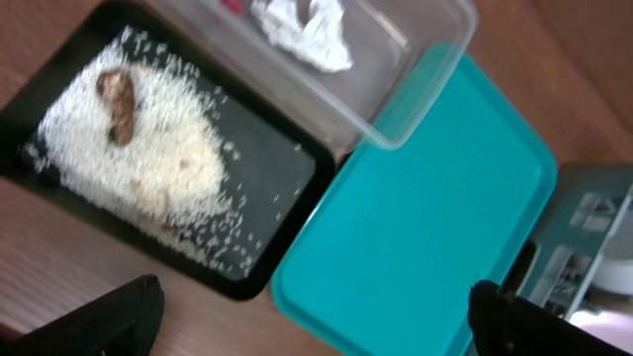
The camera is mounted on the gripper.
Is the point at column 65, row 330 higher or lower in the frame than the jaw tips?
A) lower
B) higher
A
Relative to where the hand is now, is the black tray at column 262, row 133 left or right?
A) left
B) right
A
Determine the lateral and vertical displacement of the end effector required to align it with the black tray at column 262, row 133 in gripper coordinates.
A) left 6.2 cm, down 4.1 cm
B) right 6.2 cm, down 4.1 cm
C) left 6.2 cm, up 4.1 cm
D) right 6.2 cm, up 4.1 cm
A
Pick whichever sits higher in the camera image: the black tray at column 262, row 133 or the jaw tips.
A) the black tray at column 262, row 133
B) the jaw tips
A
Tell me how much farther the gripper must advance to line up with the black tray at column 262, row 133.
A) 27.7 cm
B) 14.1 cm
A
